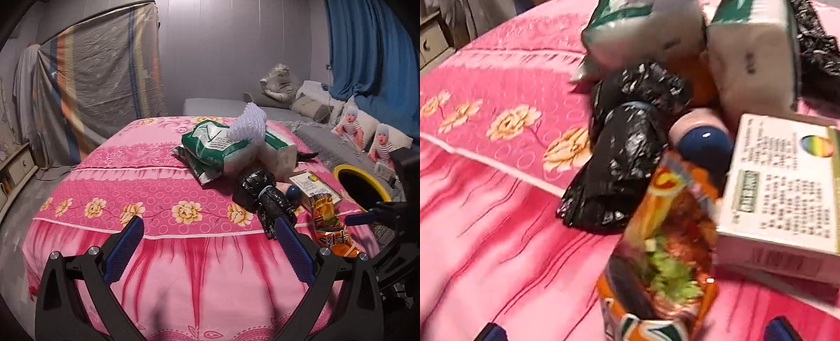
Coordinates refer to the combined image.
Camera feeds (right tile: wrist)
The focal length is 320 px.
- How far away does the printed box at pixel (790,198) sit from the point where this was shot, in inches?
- Close to 5.3 in.
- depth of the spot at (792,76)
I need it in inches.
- 7.1 in or so.
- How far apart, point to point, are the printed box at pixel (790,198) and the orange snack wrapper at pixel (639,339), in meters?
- Looks like 0.095 m.
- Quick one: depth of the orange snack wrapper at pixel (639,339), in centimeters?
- 9.0 cm, roughly.
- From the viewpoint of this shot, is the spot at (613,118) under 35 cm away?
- yes
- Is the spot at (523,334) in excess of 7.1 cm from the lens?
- yes
